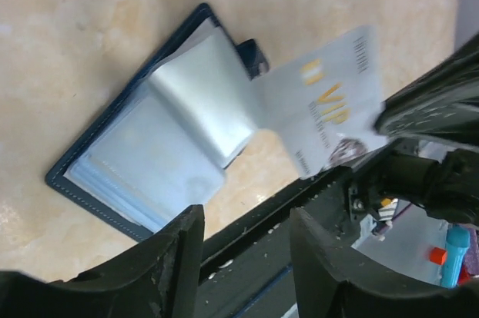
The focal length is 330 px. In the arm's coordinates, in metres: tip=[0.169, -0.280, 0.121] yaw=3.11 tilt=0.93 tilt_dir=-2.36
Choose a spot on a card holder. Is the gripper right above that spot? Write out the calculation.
Card holder: at (251, 55)
Spot straight below the gripper: (145, 175)
Gap right in the image ≈ 0.086 m
Gap up in the image ≈ 0.079 m
Image right, in the arm's axes = (cos(yaw), sin(yaw)) = (cos(3.11), sin(3.11)) = (-1.000, 0.032)
Image up, in the arm's axes = (-sin(yaw), cos(yaw)) = (-0.032, -1.000)
Move = gap right × image right + gap up × image up = 0.086 × (-1.000, 0.032) + 0.079 × (-0.032, -1.000) = (-0.089, -0.076) m
Goal = tip + move = (0.169, -0.280) + (-0.089, -0.076) = (0.080, -0.356) m
Distance to move = √((-0.089)² + (-0.076)²) = 0.117 m
Lined up (within 0.02 m)? 0.117 ≥ 0.02, so no
